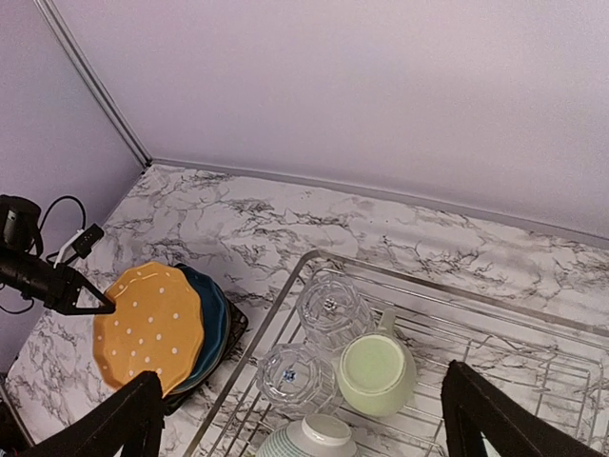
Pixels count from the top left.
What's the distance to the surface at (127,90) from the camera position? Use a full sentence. The surface at (127,90) has a depth from the camera of 25.9 inches.
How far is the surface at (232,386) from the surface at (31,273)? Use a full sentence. The Euclidean distance from the surface at (232,386) to the surface at (31,273) measures 12.7 inches.
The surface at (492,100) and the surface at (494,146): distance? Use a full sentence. The direct distance between the surface at (492,100) and the surface at (494,146) works out to 2.8 inches.
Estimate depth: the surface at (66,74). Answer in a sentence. The distance from the camera to the surface at (66,74) comes out to 23.7 inches.
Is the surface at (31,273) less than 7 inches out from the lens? no
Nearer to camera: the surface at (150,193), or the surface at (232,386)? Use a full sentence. Between the surface at (150,193) and the surface at (232,386), the one closer to the camera is the surface at (232,386).
